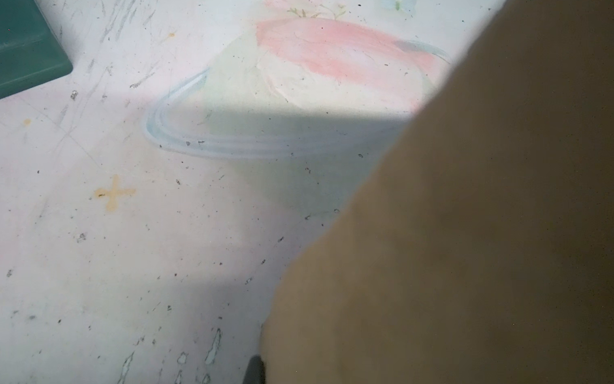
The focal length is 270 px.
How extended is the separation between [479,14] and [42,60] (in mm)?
411

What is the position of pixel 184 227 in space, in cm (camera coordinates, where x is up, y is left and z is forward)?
(-2.1, 7.6, 15.6)

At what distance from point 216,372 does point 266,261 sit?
0.060 m

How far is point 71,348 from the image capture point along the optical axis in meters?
0.116

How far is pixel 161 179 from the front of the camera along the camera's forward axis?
0.547 ft

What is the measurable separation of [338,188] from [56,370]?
0.184m

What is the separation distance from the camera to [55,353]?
0.371 feet

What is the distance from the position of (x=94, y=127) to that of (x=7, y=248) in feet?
0.283

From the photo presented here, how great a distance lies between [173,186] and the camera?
0.546ft

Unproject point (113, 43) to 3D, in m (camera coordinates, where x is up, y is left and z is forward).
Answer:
(0.114, 0.160, 0.209)

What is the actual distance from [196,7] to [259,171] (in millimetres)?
176

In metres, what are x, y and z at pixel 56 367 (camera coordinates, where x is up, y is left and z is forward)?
(-0.080, 0.122, 0.111)

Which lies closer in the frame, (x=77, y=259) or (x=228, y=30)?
(x=77, y=259)

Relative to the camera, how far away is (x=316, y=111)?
0.223 metres

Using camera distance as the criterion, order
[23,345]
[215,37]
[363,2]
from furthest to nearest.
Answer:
[363,2] → [215,37] → [23,345]

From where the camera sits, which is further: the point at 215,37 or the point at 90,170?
the point at 215,37

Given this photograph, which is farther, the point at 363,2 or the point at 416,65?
the point at 363,2

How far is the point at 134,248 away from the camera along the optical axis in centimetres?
14.4

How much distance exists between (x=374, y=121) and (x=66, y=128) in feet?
0.744

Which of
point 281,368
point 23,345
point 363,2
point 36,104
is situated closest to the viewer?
point 281,368

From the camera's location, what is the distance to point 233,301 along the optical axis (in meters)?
0.145

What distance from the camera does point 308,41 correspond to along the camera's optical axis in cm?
25.9

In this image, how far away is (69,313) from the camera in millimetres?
122
